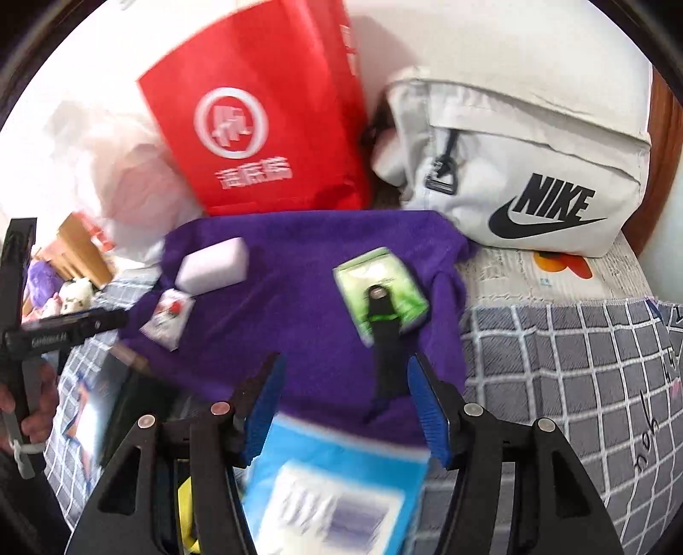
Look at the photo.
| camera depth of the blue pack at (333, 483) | 4.1 in |
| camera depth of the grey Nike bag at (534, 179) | 6.9 in |
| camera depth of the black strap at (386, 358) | 7.1 in |
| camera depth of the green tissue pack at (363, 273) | 8.8 in |
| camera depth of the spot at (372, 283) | 8.5 in |
